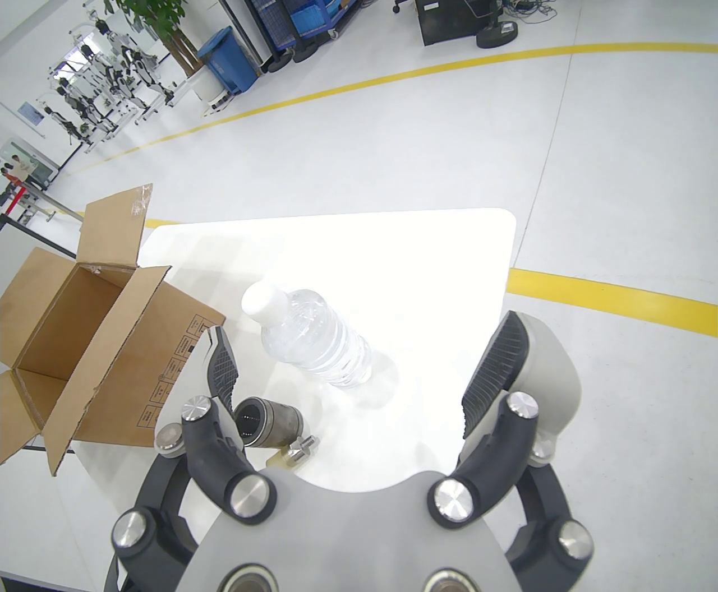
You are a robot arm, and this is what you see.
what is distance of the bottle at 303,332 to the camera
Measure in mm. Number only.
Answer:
219
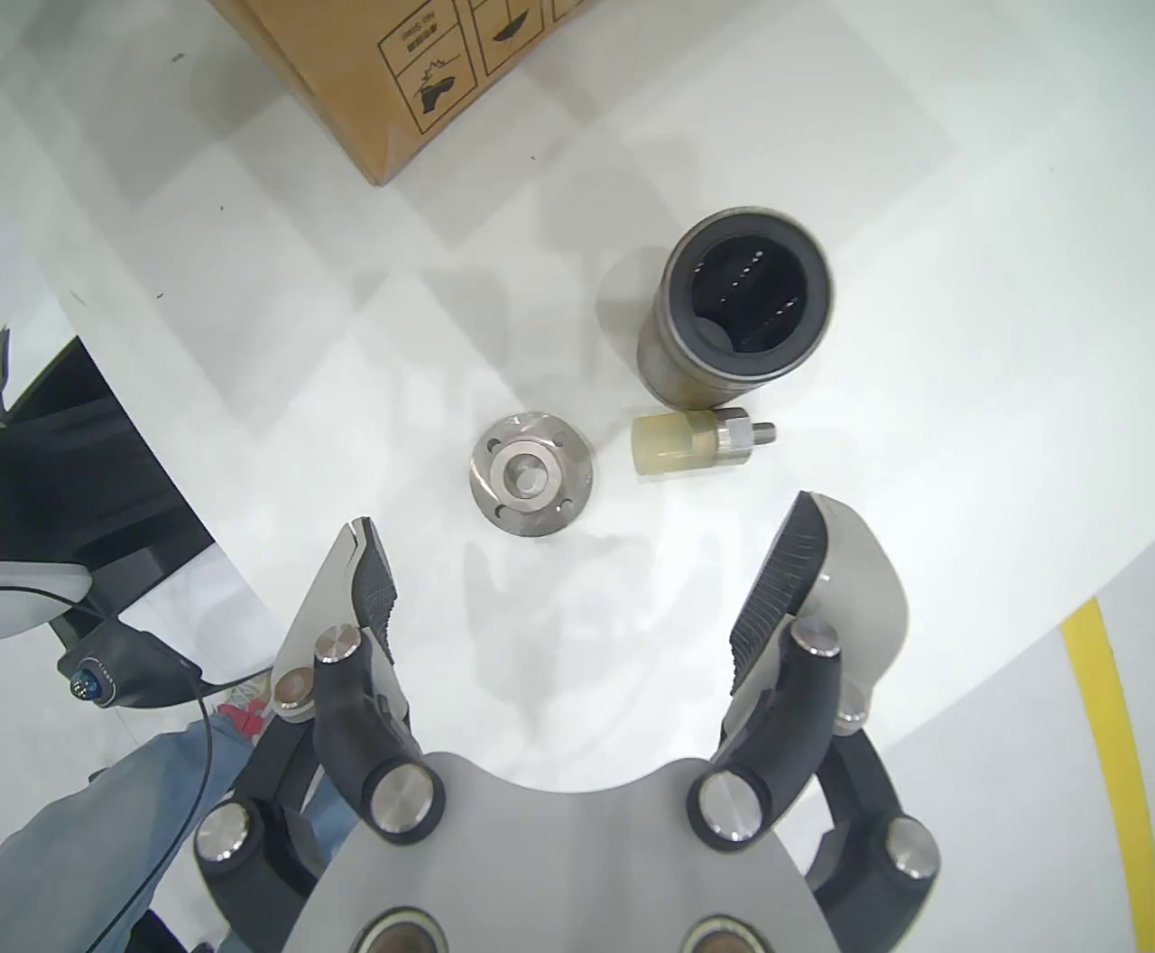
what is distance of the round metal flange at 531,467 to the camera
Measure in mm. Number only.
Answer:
209
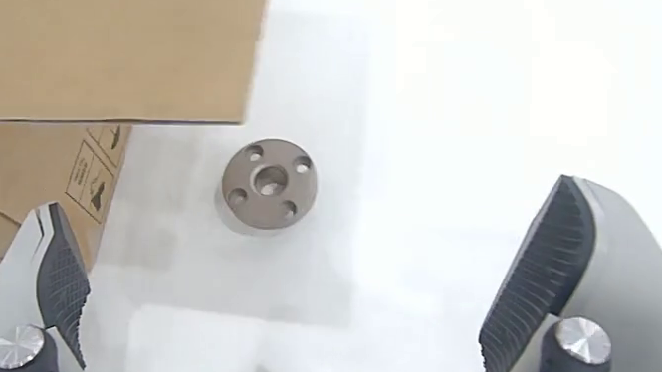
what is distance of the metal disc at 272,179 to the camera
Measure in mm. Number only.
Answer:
292
